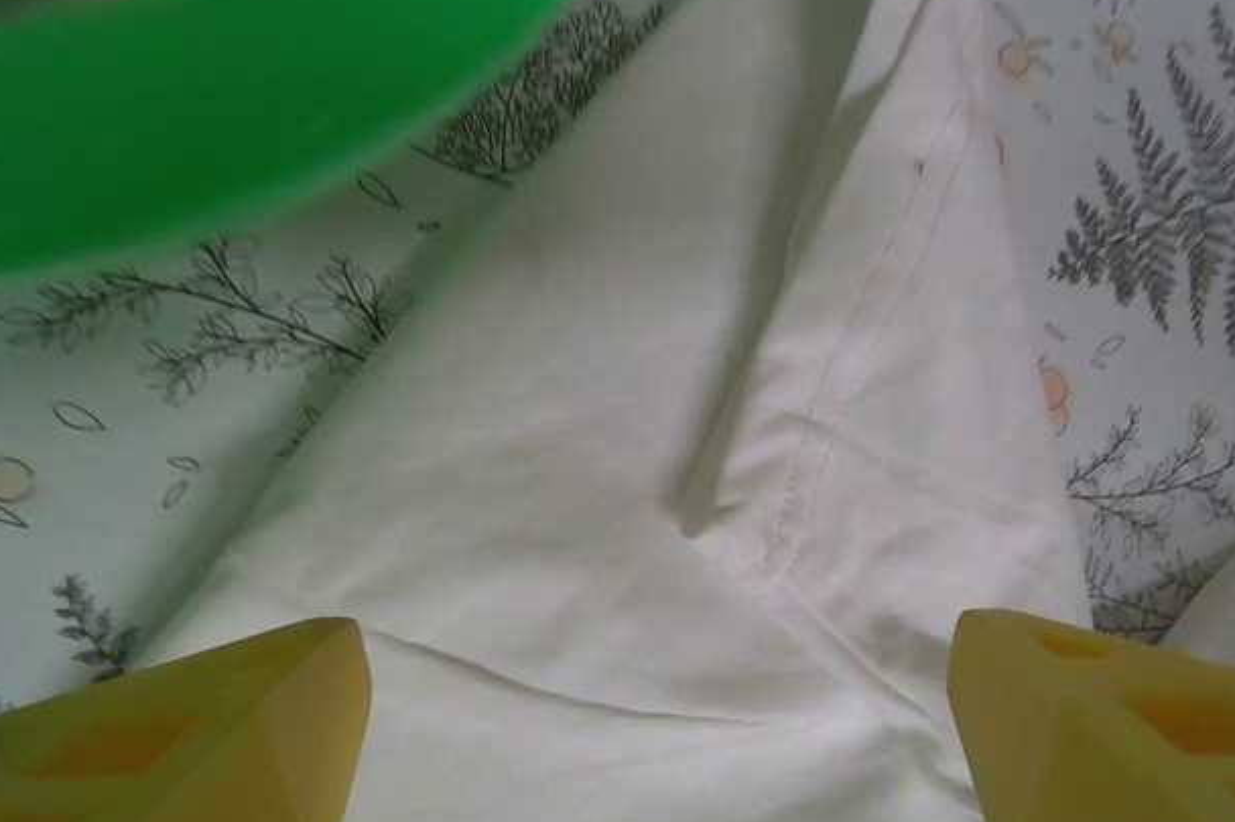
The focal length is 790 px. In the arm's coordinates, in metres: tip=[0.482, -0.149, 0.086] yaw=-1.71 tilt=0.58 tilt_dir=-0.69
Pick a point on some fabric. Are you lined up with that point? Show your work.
Fabric: at (653, 520)
Spot straight below the gripper: (551, 545)
Offset right in the picture ≈ 0.022 m
Offset up in the picture ≈ 0.004 m
Picture right, in the arm's axes = (cos(yaw), sin(yaw)) = (cos(-1.71), sin(-1.71)) = (-0.139, -0.990)
Picture up, in the arm's axes = (-sin(yaw), cos(yaw)) = (0.990, -0.139)
Move = offset right × picture right + offset up × picture up = 0.022 × (-0.139, -0.990) + 0.004 × (0.990, -0.139) = (0.001, -0.022) m
Target = tip + move = (0.482, -0.149) + (0.001, -0.022) = (0.483, -0.171) m
Length of the move = √(0.001² + (-0.022)²) = 0.022 m
Lined up (within 0.02 m)? 0.022 ≥ 0.02, so no
